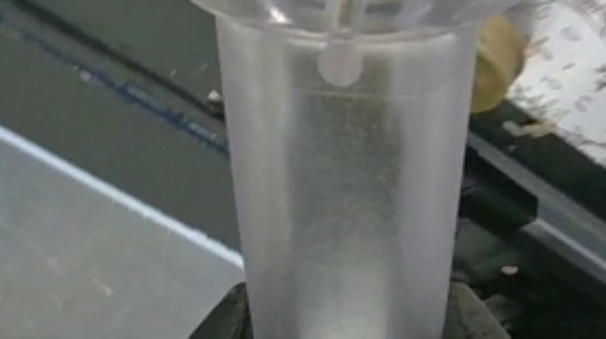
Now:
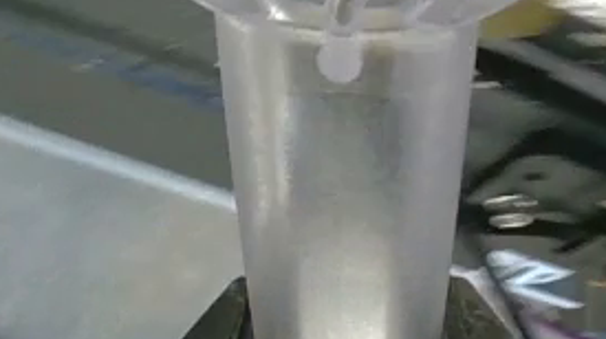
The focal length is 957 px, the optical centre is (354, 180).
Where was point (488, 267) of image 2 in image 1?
hidden
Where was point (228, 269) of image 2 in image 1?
[141, 291]
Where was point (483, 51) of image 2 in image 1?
hidden
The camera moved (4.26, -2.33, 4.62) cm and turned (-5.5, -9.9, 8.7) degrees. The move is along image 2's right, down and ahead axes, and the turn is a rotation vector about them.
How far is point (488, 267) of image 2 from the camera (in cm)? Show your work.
Match in image 1: hidden, so can't triangulate
Depth ≈ 40.8 cm
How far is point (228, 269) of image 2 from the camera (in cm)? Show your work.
Match in image 1: (141, 291)
Lens distortion: small
Corrected for the turn = (141, 291) rotated by (5.5, 9.9, -8.7) degrees = (322, 215)
Shift in x = 322 - 228 = 94 px
Pixels from centre = 322 - 354 = -32 px
Depth = (focal length × move right - pixels from centre × move ahead) / shift = (957 × 4.26 - (-32) × 4.62) / 94 = (4076.82 - (-147.84)) / 94 = 4224.66 / 94 = 44.9 cm
